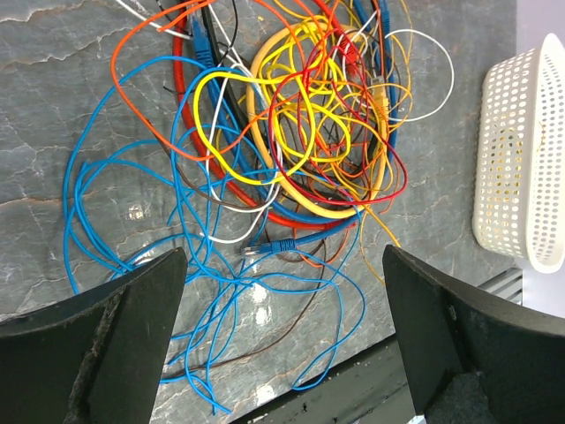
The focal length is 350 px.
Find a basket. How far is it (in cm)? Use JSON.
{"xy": [518, 216], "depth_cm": 47.6}
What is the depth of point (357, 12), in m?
0.34
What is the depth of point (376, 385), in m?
0.39
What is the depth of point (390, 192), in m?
0.40
